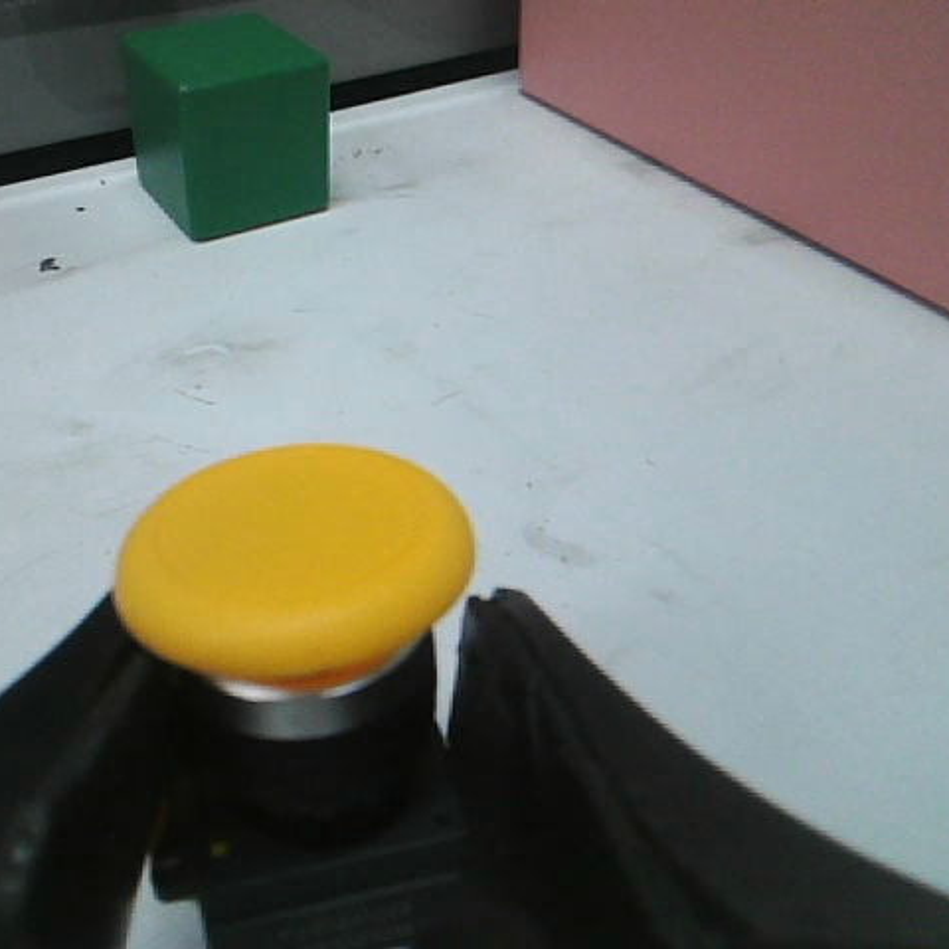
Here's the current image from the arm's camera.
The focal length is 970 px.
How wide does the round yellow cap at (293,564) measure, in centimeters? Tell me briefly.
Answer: For the round yellow cap at (293,564), the width is 3.6 cm.
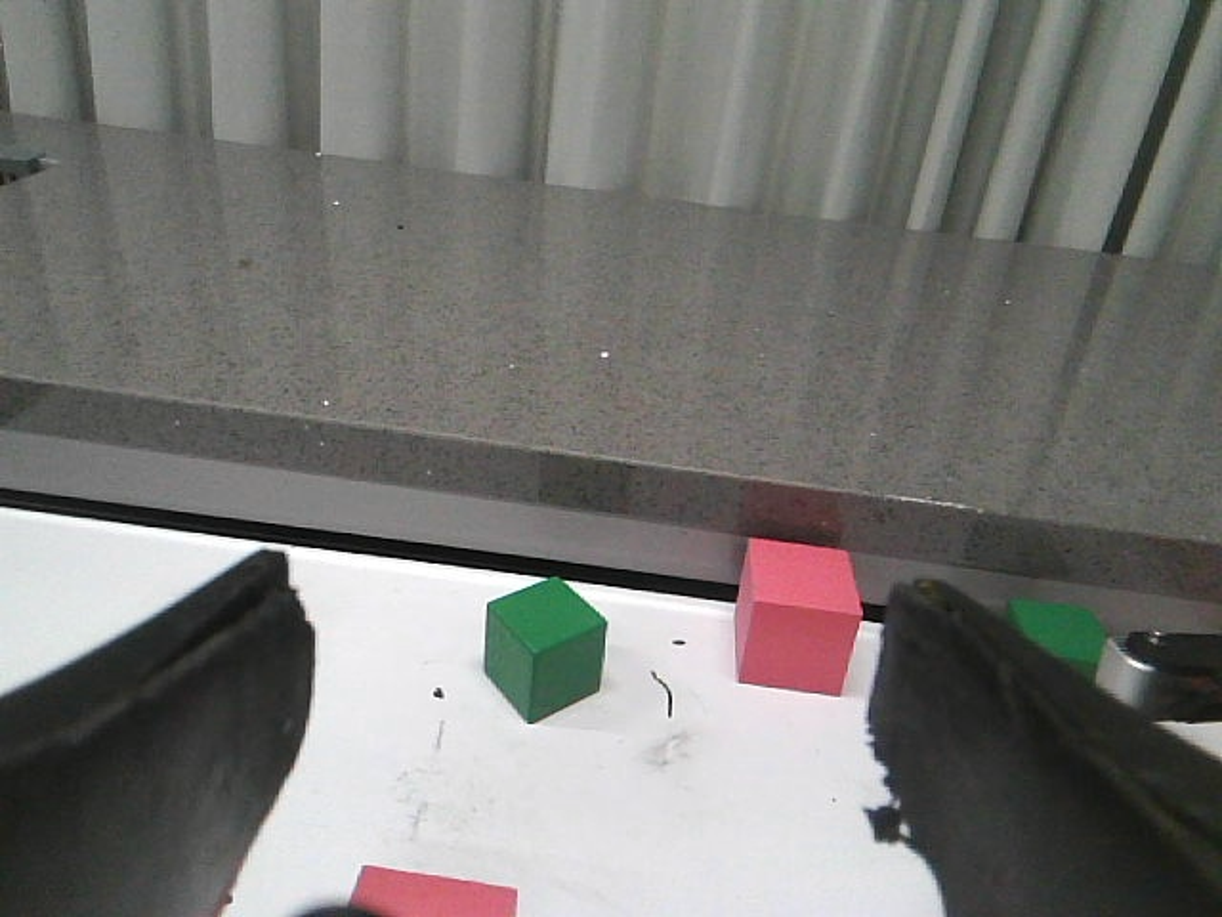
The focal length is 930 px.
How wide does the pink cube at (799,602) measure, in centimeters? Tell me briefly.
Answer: For the pink cube at (799,602), the width is 7.1 cm.
